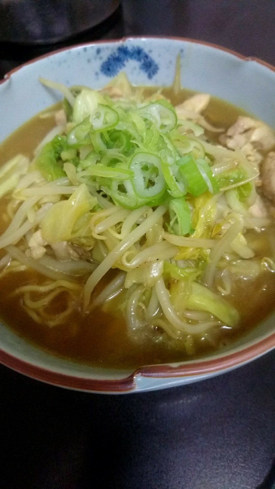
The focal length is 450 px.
Weighing the sliced green onion at (x=109, y=172) against point (x=248, y=128) for camera distance, the nearer is the sliced green onion at (x=109, y=172).
The distance from the camera to point (x=39, y=390) is 271 millimeters.
Of point (x=219, y=343) and point (x=6, y=179), nearest the camera position is point (x=219, y=343).
